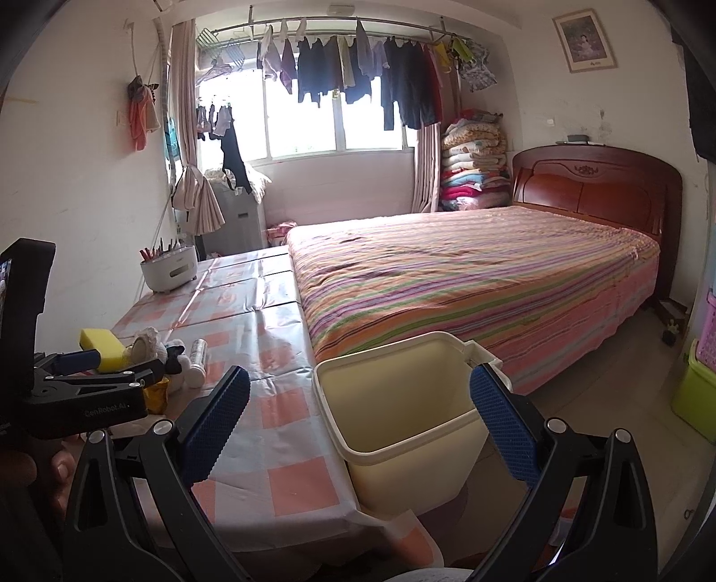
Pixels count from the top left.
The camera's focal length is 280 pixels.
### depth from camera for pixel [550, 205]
From the lens, pixel [550, 205] is about 179.3 cm away.

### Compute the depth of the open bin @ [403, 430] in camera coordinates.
The camera's distance to the open bin @ [403, 430] comes out to 41.6 cm.

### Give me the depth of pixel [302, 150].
The distance between the lens and pixel [302, 150] is 262.6 cm.

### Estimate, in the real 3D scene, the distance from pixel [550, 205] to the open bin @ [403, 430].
The vector from pixel [550, 205] to the open bin @ [403, 430] has a length of 224.9 cm.

